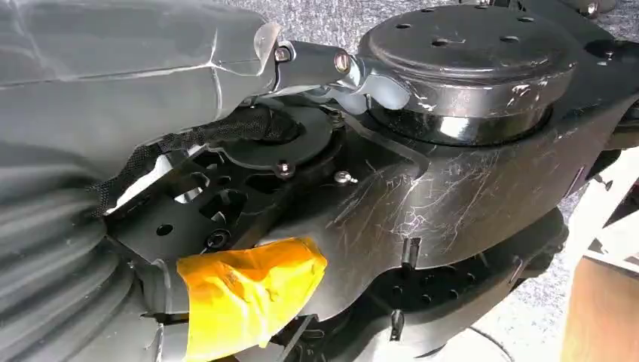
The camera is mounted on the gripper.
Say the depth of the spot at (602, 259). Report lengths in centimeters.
43.7 cm.
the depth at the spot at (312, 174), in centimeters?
13.5 cm.
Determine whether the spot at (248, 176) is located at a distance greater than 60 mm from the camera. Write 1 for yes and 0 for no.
1
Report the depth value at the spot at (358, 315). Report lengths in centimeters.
24.2 cm.
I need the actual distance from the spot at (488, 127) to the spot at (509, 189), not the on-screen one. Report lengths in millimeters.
39 mm.
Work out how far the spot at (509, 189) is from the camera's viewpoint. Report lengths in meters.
0.160 m.
